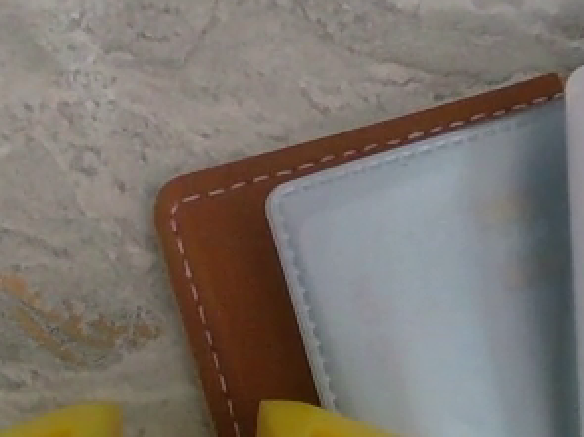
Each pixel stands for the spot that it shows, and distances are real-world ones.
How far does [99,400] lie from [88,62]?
44 millimetres

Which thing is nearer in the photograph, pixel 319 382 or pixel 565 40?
pixel 319 382

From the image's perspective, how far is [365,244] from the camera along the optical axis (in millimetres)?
99

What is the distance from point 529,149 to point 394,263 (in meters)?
0.024

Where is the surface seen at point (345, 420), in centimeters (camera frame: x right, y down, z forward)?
(0.5, 2.1, 8.6)

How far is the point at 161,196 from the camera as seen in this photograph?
100 mm

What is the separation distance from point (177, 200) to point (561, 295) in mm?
49

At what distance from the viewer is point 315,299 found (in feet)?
0.320

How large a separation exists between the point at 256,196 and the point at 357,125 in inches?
0.75

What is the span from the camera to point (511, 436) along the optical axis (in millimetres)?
99

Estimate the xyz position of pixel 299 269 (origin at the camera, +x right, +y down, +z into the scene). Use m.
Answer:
(0.001, 0.006, 0.098)

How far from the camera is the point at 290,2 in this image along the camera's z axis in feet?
0.358

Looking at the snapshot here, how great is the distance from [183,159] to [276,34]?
0.022m

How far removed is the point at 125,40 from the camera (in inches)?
4.05

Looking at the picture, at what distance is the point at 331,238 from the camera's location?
9.9cm

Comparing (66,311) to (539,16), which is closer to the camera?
(66,311)

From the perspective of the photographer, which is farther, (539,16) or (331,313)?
(539,16)

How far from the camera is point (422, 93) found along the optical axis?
0.112m

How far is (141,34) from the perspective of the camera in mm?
103

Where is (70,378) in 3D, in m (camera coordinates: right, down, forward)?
(-0.028, 0.020, 0.096)

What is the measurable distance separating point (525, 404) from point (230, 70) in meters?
0.056
